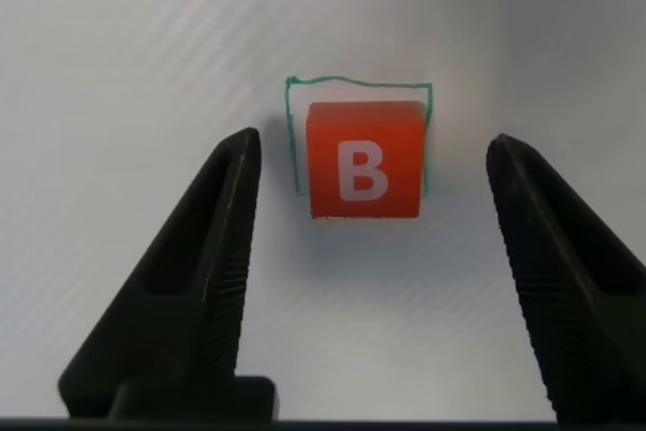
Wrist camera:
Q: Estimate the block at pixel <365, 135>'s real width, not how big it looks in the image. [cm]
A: 3.0
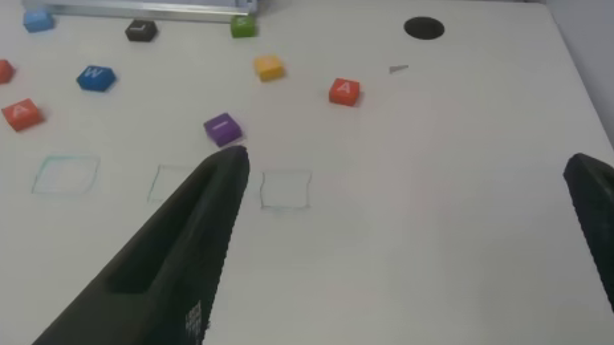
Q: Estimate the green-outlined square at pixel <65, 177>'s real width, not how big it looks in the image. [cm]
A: 6.1
